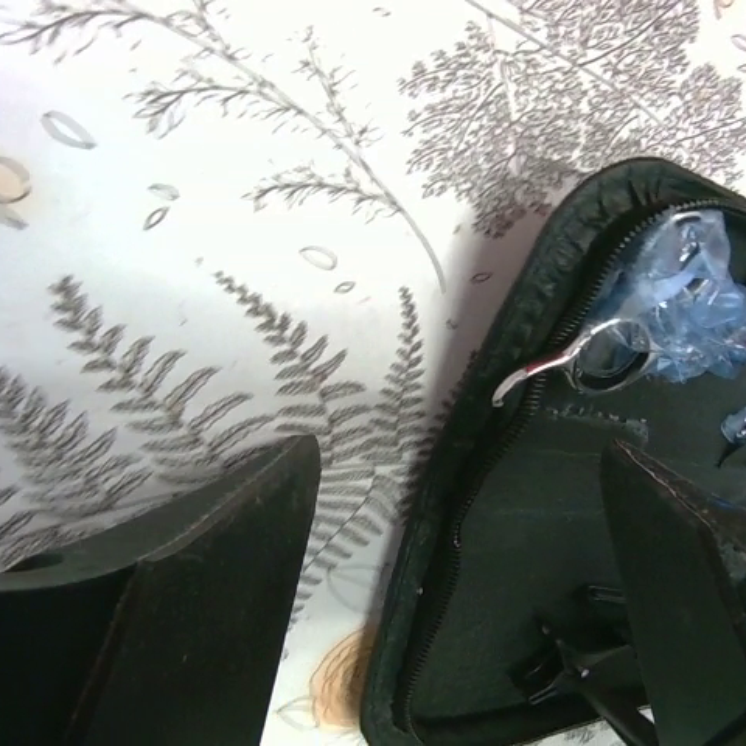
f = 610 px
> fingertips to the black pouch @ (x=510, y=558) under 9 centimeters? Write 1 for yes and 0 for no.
1
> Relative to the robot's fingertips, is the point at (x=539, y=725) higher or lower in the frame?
lower
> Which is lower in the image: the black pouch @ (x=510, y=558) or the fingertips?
the black pouch @ (x=510, y=558)
